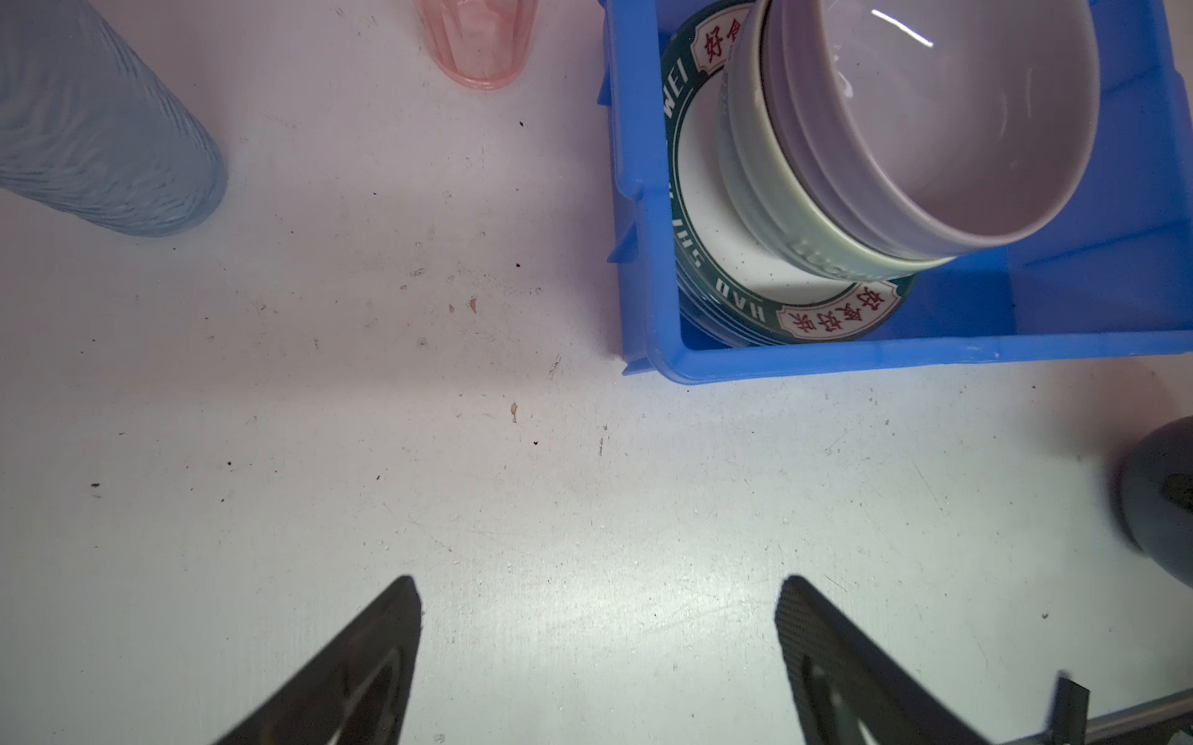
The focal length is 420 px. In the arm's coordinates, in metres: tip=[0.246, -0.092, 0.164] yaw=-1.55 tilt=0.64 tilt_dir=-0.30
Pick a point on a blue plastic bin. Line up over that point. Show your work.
Blue plastic bin: at (1087, 290)
Where the gripper would land: (533, 496)
Error right in the picture ≈ 0.384 m
Error up in the picture ≈ 0.127 m
Picture right, in the arm's axes = (cos(yaw), sin(yaw)) = (cos(-1.55), sin(-1.55)) = (0.021, -1.000)
Picture up, in the arm's axes = (-sin(yaw), cos(yaw)) = (1.000, 0.021)
Move = error right * picture right + error up * picture up = 0.384 * (0.021, -1.000) + 0.127 * (1.000, 0.021) = (0.135, -0.381) m
Target = tip + move = (0.246, -0.092) + (0.135, -0.381) = (0.381, -0.473) m
Distance to move = sqrt(0.135^2 + (-0.381)^2) = 0.404 m
Lined up before moving (within 0.02 m)? 0.404 >= 0.02, so no
